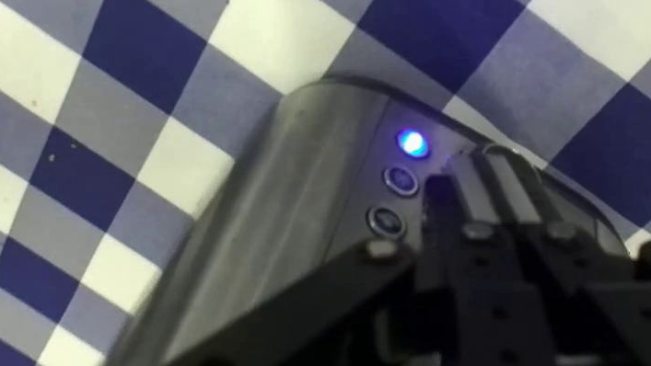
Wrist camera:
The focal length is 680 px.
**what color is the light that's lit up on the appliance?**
blue

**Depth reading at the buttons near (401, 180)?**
About 7.9 inches.

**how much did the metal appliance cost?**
can't tell its price from the photo.

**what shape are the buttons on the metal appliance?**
round

